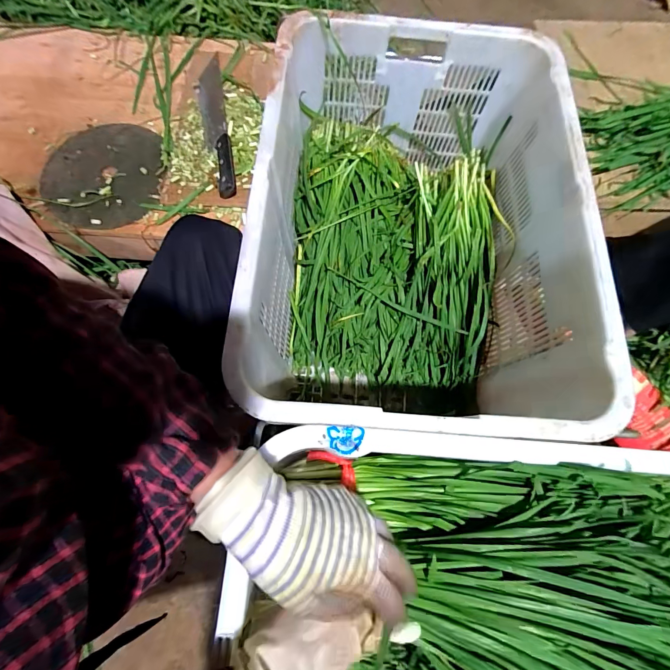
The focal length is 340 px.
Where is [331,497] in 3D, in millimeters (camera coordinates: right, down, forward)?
(-3, 132, 280)

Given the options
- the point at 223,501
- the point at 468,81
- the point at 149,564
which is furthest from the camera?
the point at 468,81

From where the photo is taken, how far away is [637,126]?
586mm

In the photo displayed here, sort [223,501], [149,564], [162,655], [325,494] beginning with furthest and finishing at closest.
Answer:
[162,655] → [149,564] → [325,494] → [223,501]

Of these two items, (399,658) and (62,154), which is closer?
(399,658)

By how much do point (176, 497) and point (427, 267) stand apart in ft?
1.83

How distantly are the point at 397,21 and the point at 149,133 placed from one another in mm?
450

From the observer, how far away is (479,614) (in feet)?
1.02

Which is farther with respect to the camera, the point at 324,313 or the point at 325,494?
the point at 324,313

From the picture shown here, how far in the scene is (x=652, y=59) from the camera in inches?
26.71

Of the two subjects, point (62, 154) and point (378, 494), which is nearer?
point (378, 494)

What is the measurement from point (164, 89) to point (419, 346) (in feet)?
2.17

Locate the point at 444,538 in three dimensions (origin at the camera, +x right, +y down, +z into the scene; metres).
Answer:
(0.112, 0.209, 0.352)

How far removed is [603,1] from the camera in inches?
42.36

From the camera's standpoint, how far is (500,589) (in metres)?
0.32

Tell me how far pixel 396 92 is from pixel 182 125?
1.309 ft

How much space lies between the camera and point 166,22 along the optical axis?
65.5cm

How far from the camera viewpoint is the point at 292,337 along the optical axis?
2.289 ft

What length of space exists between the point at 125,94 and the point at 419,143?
1.879ft

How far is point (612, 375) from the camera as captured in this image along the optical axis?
390 mm

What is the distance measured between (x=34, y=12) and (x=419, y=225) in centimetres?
84.3

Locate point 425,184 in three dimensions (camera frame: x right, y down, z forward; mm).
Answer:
(179, -298, 677)

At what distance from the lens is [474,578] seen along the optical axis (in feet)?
1.07
